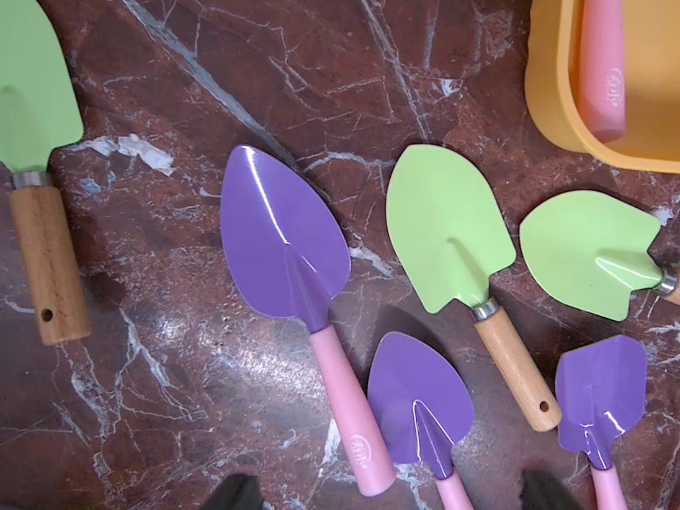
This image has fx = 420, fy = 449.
Measured in 3D, the distance from the spot at pixel <545, 276> to the spot at pixel <631, 66> is 13.6cm.
In this image, the spot at pixel <188, 501> is behind the spot at pixel <631, 66> by roughly 5.3cm.
Seen from the camera, the spot at pixel <511, 376> lies at a depth of 26.0cm.
The distance separating the spot at pixel <120, 451> and the spot at pixel <511, 376> is roughly 26.0cm.
